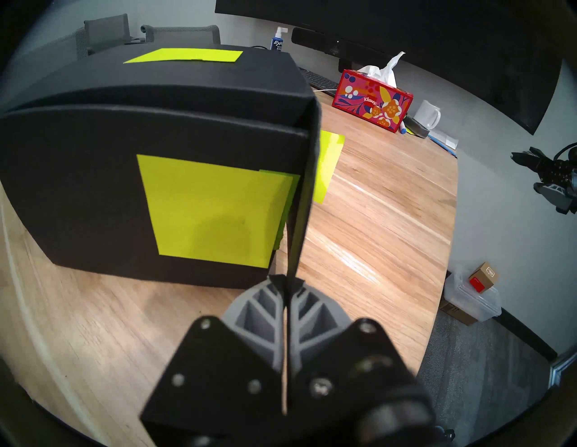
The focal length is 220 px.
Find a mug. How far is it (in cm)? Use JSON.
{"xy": [427, 115], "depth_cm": 78.3}
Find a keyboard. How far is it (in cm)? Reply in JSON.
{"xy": [319, 83], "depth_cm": 88.6}
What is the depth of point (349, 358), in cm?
6.2
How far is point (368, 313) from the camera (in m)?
0.212
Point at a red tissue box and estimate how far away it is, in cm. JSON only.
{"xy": [363, 96], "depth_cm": 64.0}
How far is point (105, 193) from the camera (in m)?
0.111
